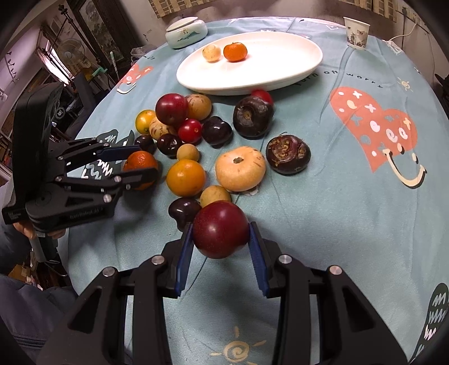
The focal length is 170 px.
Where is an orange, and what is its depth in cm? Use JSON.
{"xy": [186, 178], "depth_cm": 15.3}
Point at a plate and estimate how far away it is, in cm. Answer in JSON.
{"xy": [279, 58], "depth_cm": 23.5}
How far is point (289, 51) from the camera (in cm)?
23.7
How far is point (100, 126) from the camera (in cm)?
31.3
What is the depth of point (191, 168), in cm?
15.7
